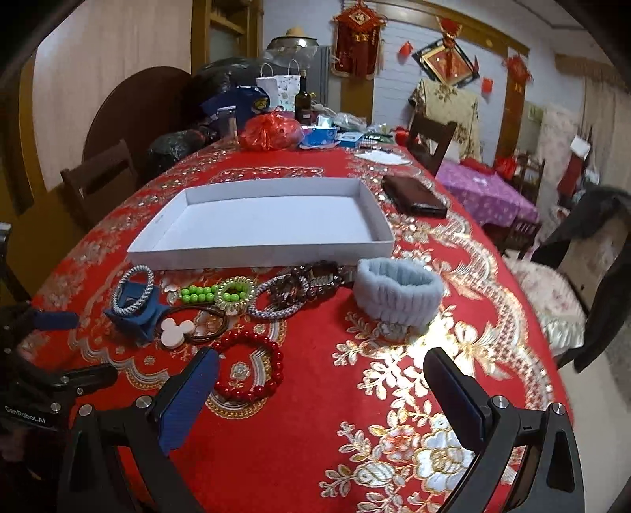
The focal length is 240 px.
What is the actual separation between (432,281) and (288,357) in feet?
0.445

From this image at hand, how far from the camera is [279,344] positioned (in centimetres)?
19.9

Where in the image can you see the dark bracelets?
(311,282)

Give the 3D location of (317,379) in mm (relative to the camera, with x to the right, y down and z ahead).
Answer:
(0, 76, 176)

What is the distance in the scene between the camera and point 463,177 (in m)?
1.741

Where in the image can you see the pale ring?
[234, 292]

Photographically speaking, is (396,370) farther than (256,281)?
No

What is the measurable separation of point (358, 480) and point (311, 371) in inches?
3.66

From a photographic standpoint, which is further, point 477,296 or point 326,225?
point 326,225

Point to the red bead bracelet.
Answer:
(249, 371)

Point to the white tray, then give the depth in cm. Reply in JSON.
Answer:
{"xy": [260, 249], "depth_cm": 25.1}

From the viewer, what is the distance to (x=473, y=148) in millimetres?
2236

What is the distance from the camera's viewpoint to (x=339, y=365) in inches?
7.29

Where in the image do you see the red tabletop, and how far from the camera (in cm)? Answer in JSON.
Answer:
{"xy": [299, 434], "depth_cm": 14.4}

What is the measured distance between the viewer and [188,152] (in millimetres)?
877

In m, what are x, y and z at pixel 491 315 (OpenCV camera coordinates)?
(0.195, 0.040, 0.219)

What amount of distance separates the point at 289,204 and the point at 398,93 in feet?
9.012

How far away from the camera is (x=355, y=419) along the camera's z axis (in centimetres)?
15.2

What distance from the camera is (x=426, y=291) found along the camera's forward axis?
0.183 m

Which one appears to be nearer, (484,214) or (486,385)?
(486,385)

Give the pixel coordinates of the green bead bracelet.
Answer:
(197, 293)

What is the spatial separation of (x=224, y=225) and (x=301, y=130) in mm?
525

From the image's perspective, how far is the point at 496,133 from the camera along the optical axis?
2.078 m
